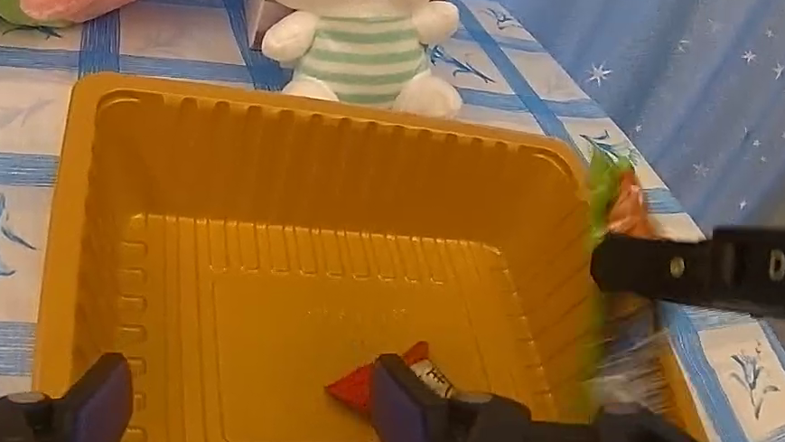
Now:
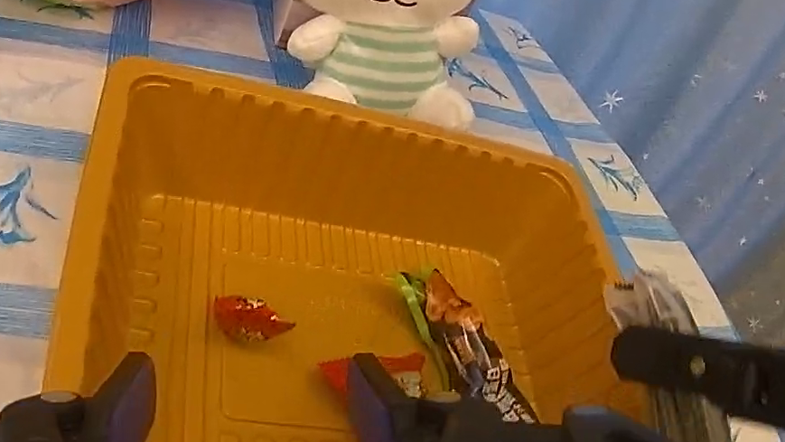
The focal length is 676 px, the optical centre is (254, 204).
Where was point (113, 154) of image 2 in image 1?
[84, 175]
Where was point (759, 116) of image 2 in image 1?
[749, 76]
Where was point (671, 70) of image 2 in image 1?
[657, 38]
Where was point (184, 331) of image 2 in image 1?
[177, 355]
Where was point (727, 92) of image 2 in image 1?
[716, 56]
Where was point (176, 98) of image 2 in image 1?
[148, 112]
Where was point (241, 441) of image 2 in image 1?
out of view
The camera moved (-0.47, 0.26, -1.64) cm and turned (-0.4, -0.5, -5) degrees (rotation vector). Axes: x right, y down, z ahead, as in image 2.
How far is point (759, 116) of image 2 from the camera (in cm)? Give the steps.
In image 1: (749, 76)
Lens distortion: too large to triangulate
Depth ≈ 74.6 cm
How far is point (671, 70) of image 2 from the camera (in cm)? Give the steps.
In image 1: (657, 38)
Lens distortion: too large to triangulate
Depth ≈ 70.1 cm
